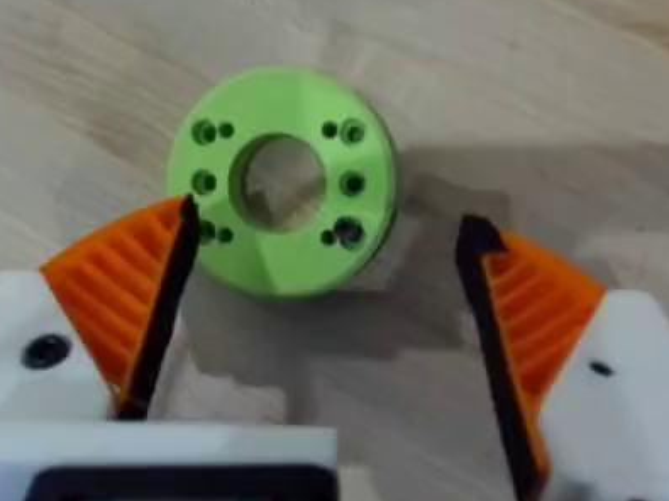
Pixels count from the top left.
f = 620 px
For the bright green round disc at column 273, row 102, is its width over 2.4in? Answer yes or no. yes
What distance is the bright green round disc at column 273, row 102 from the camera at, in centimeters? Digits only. 23.3
